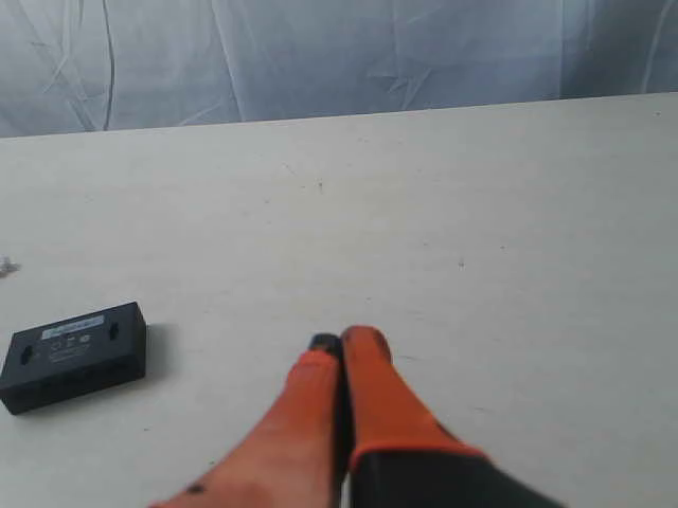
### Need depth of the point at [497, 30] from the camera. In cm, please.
Approx. 71.4cm

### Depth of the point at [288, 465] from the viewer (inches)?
Approx. 2.7in

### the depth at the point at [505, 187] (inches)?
Approx. 19.7in

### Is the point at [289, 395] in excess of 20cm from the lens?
No

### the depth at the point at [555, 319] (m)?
Approx. 0.356m

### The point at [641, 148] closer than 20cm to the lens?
No

